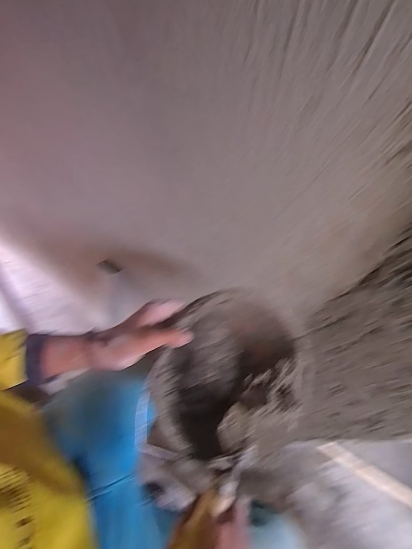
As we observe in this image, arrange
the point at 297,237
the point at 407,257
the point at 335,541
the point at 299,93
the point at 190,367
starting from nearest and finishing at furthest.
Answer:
the point at 299,93
the point at 407,257
the point at 297,237
the point at 190,367
the point at 335,541

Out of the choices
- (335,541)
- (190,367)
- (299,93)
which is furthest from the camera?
(335,541)

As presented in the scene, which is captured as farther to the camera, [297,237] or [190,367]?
[190,367]

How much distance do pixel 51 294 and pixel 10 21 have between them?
1.881 meters

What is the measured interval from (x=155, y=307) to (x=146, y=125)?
0.282m

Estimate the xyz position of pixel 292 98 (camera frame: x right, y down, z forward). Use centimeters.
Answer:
(8.6, -17.5, 30.2)

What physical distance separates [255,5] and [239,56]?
42 millimetres

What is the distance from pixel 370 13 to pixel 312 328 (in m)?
0.486

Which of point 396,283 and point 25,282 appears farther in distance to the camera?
point 25,282

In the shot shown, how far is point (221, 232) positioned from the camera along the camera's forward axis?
531mm

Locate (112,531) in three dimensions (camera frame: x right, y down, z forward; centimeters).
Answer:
(-14.4, 39.6, 46.6)

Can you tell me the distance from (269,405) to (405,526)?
174.3 cm

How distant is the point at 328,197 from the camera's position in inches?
14.35

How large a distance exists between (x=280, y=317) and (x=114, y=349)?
0.254m

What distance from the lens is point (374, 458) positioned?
1.744 meters

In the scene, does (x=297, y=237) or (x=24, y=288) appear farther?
(x=24, y=288)

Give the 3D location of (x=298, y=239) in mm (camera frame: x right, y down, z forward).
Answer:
(134, -51, 439)

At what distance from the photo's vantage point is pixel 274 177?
0.385m

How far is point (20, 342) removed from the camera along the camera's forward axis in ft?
1.240

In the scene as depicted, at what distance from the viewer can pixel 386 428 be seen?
76.2 centimetres

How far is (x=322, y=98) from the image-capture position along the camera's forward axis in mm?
284

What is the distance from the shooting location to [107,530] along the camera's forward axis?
1.527 ft

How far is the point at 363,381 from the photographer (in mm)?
655
